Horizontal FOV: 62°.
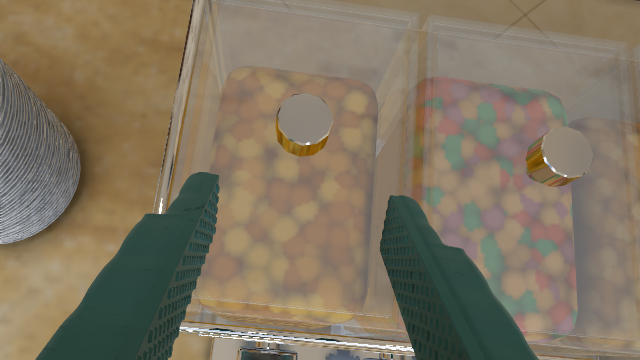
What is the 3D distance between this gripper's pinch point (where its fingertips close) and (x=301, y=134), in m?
0.060

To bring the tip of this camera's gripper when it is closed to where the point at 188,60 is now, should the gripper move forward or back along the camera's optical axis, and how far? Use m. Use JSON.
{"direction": "forward", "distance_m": 0.108}

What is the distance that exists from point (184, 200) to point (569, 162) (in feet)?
0.640

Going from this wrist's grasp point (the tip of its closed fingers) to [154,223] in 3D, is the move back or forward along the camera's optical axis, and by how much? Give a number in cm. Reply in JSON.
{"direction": "back", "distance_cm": 5.7}

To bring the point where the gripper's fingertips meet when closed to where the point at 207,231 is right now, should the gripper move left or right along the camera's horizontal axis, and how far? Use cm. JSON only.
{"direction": "left", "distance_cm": 3.2}

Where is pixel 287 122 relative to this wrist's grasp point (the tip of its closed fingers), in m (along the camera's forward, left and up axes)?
(0.050, 0.009, 0.041)

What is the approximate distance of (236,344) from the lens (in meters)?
0.738

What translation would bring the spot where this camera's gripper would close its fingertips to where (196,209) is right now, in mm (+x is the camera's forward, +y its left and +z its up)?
(-42, 31, 4)

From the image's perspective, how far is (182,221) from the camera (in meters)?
0.154

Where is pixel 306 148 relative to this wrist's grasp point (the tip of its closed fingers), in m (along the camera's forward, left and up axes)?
(0.053, 0.000, 0.028)

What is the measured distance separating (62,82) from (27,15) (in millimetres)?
135

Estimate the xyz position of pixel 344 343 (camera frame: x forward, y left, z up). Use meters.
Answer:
(0.279, -0.013, -0.086)

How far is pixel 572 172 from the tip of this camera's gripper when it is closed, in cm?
14.6

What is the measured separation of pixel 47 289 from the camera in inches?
29.30

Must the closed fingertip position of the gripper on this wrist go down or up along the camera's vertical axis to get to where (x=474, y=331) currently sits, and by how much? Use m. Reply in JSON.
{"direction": "down", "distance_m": 0.021}

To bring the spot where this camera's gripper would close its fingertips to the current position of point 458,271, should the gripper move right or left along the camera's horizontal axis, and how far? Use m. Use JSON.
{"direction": "right", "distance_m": 0.045}

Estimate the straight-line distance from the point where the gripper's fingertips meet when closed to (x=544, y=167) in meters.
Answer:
0.137

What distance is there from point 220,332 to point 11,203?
486mm

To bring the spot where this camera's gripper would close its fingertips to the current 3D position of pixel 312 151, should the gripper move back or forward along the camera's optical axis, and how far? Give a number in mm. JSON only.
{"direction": "forward", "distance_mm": 59}

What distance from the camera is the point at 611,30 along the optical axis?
2.030m
